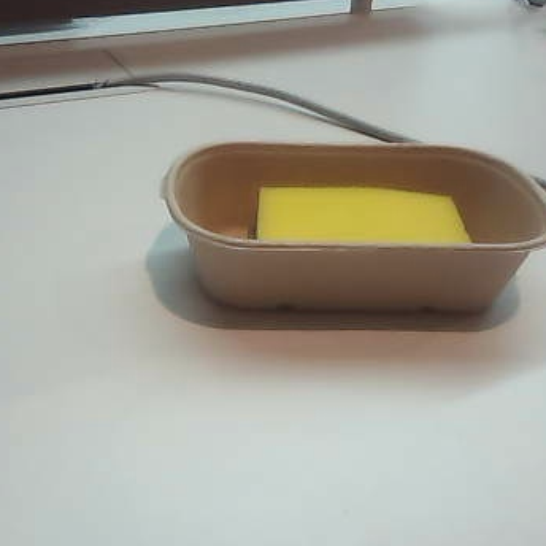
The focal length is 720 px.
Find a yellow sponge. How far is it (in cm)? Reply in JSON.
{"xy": [342, 215], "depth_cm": 36.3}
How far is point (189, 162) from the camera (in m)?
0.370
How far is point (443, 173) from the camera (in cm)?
39.4
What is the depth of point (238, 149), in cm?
38.7
